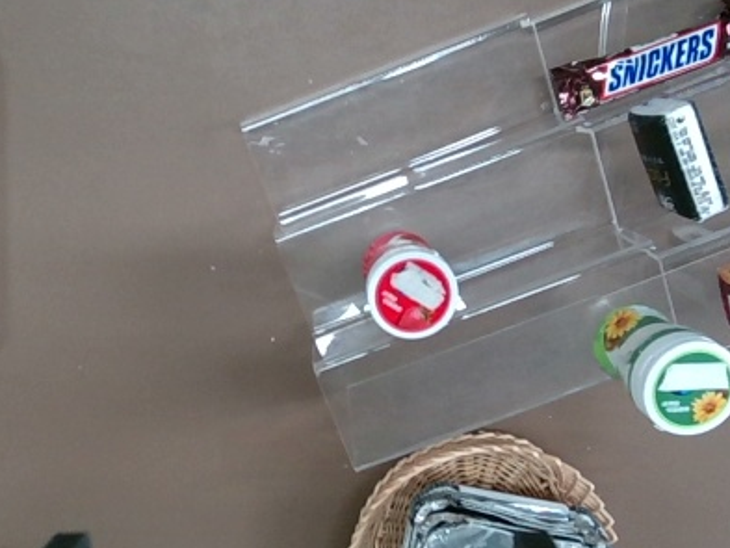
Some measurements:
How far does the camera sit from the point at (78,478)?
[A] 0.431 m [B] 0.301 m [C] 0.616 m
C
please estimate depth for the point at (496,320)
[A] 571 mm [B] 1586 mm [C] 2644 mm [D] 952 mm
A
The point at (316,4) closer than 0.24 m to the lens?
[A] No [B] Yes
A
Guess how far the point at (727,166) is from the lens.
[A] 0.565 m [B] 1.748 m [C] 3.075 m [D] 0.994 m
A
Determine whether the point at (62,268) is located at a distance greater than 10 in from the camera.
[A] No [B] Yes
B
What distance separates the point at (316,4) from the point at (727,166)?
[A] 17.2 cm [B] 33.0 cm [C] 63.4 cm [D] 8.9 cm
B
